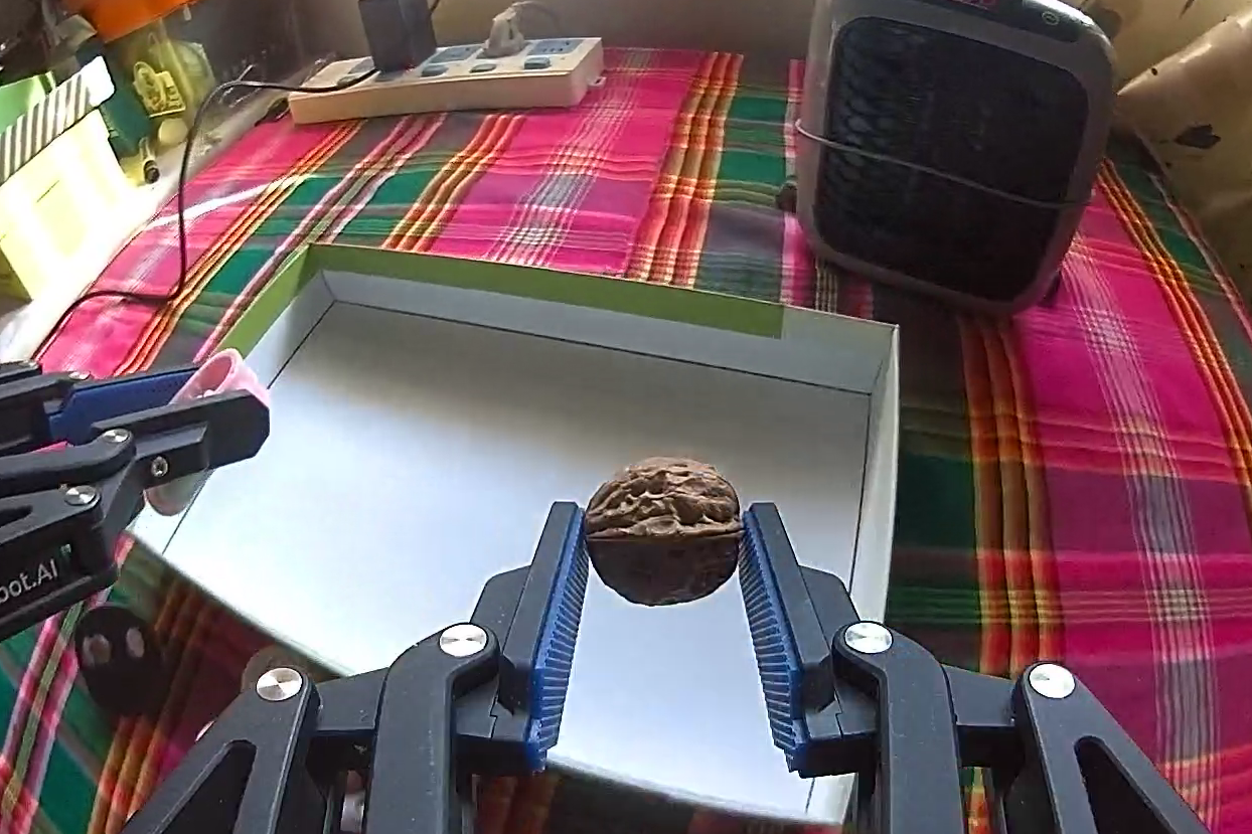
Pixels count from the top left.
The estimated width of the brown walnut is 0.028 meters.
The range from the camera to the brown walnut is 0.106 meters.
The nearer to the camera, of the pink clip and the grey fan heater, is the pink clip.
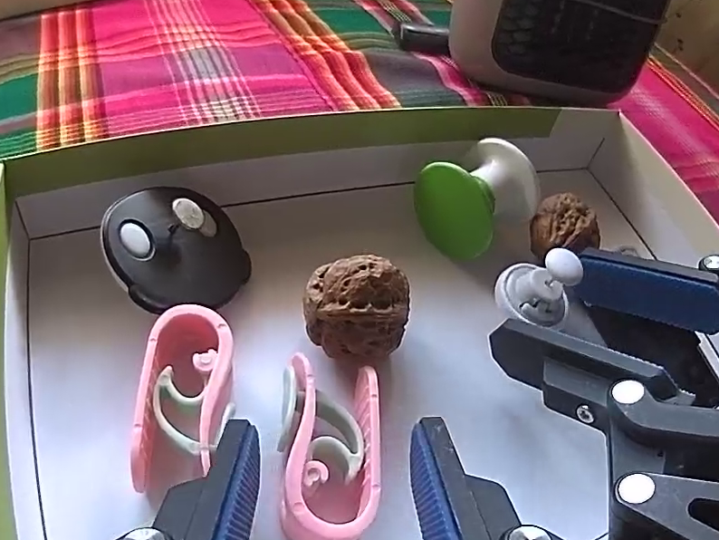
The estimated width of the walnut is 0.028 meters.
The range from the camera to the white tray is 0.119 meters.
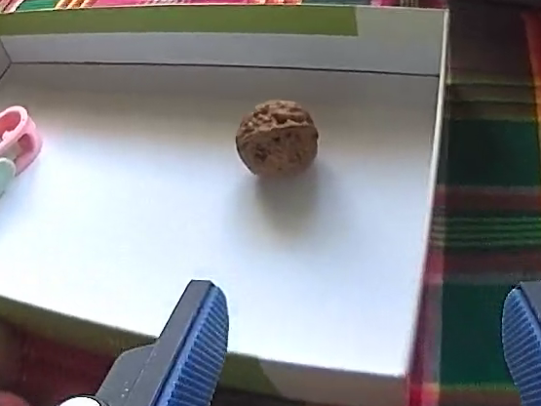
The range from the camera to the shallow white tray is 0.221 meters.
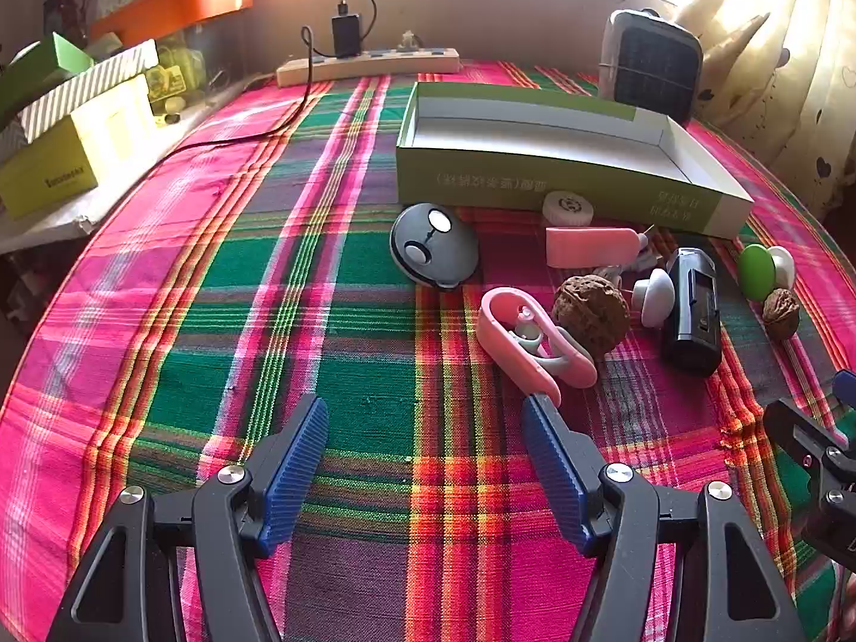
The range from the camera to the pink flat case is 0.152 meters.
